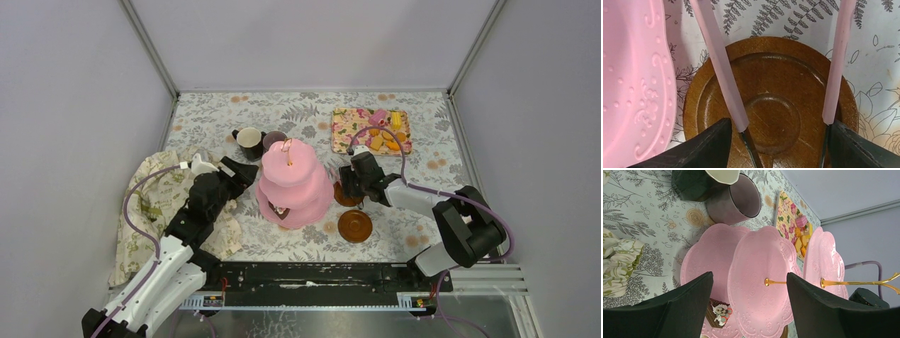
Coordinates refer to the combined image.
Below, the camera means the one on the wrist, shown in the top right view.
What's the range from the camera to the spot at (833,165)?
It's roughly 12.1 cm from the lens.
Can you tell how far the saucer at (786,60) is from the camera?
Close to 14.6 cm.
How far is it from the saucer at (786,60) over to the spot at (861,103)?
approx 5.5 cm
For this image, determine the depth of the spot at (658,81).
Roughly 16.0 cm.
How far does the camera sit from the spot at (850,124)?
14.2 cm, roughly.
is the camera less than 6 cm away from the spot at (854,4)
no
